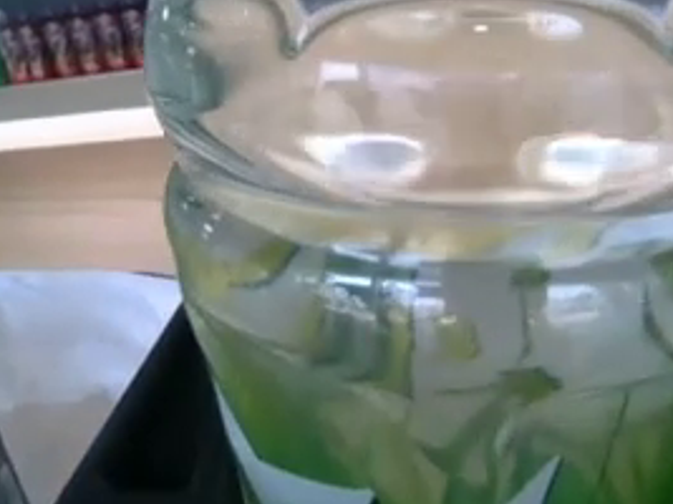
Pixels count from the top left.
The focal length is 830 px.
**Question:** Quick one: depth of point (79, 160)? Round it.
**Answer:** approx. 62cm

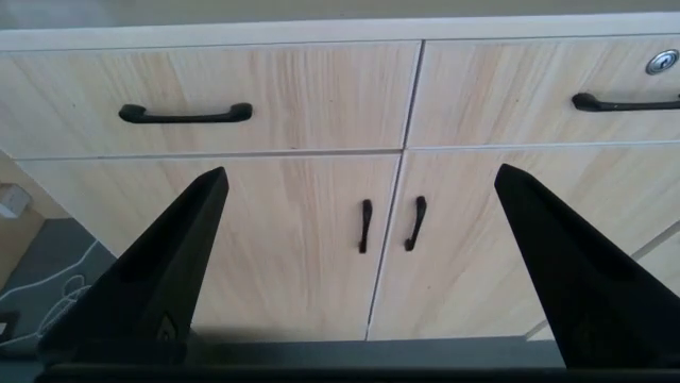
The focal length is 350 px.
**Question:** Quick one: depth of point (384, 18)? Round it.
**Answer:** approx. 26cm

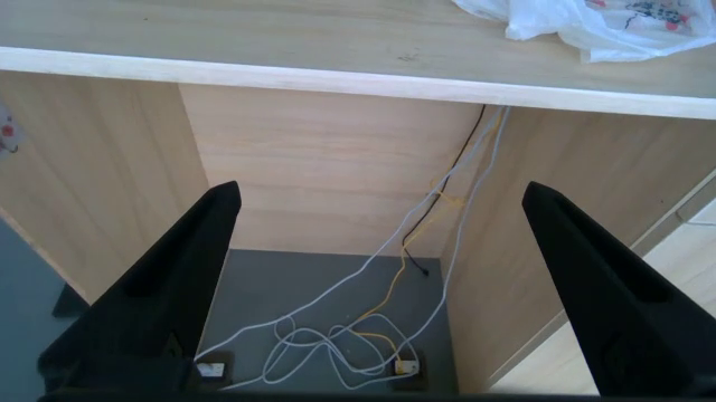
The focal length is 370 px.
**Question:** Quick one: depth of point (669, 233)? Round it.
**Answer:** approx. 43cm

